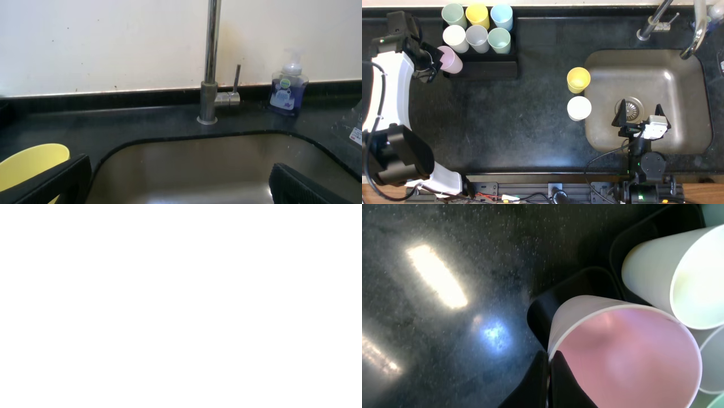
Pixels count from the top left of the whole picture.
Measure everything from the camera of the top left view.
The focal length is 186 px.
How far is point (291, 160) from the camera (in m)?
0.384
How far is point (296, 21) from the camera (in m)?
0.434
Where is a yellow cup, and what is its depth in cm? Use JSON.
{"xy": [31, 165], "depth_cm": 23.4}
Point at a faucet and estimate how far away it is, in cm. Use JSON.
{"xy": [212, 56], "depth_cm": 35.6}
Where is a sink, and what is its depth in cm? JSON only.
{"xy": [198, 165], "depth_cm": 39.2}
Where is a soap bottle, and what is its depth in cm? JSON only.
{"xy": [288, 85], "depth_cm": 41.4}
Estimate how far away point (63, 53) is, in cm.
41.0
